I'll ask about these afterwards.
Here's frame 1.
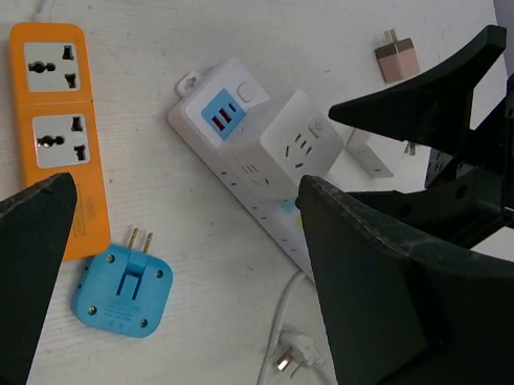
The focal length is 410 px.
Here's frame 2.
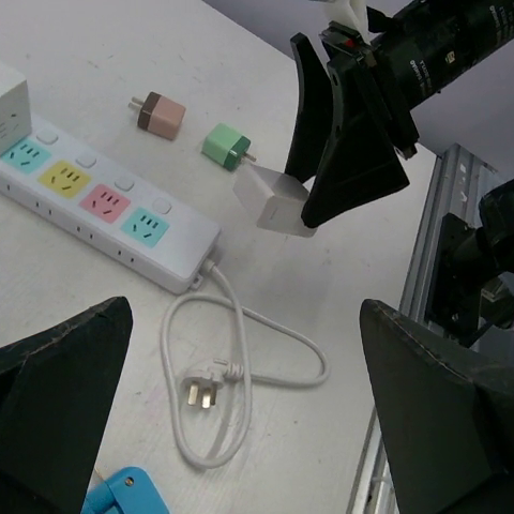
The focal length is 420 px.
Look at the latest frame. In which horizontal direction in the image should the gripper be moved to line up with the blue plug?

left

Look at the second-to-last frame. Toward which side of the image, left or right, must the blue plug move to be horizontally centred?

right

